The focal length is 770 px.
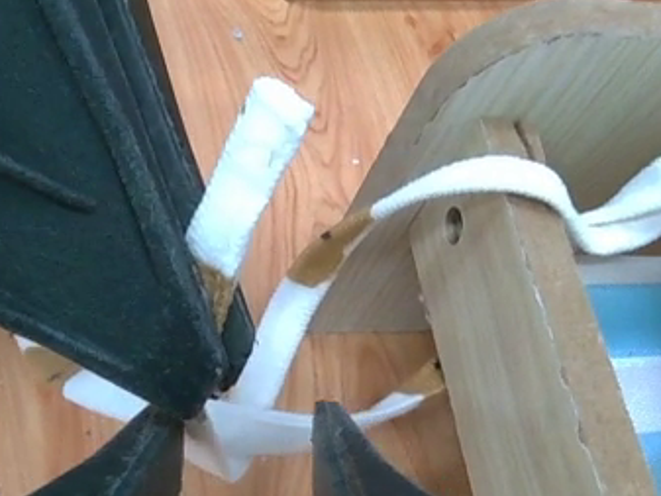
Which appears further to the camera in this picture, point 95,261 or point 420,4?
point 420,4

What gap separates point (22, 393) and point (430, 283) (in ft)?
0.45

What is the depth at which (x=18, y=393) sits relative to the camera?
0.24 metres

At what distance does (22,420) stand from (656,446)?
0.19 meters

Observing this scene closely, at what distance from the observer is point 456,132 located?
19.5 centimetres

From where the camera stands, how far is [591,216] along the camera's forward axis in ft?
0.63

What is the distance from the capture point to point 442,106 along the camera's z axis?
0.19 m

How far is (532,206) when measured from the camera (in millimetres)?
178

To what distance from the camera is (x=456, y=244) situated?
0.20 meters

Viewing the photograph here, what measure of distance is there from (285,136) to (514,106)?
9.7 cm

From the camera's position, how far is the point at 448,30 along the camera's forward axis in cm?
40.5

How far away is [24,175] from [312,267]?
8.0 centimetres

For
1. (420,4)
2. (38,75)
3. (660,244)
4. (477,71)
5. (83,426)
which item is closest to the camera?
(38,75)

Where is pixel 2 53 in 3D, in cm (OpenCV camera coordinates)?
(-4.8, -2.8, 11.1)

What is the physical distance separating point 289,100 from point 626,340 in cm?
13.1

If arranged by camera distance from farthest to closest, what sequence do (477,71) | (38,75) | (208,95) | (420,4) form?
1. (420,4)
2. (208,95)
3. (477,71)
4. (38,75)

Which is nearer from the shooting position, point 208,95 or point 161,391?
point 161,391

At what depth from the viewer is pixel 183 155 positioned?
0.12m

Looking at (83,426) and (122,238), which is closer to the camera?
(122,238)

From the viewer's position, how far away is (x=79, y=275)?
0.12m

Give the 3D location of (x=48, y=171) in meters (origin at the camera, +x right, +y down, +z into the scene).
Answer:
(-0.043, -0.012, 0.114)

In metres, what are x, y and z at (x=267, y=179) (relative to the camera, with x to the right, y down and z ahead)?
(-0.009, -0.010, 0.113)
